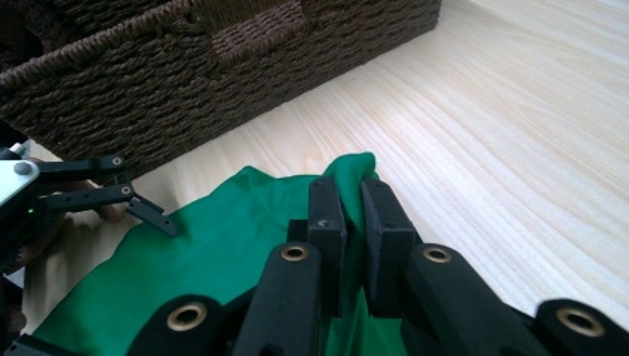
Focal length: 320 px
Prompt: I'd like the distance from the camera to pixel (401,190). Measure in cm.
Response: 24.2 centimeters

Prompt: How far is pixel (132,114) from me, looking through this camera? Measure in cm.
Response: 25.5 centimeters

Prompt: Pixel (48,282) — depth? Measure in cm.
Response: 25.2 centimeters

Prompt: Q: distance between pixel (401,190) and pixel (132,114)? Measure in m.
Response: 0.218 meters

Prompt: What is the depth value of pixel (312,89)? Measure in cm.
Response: 32.4 centimeters

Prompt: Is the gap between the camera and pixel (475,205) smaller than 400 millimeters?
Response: Yes

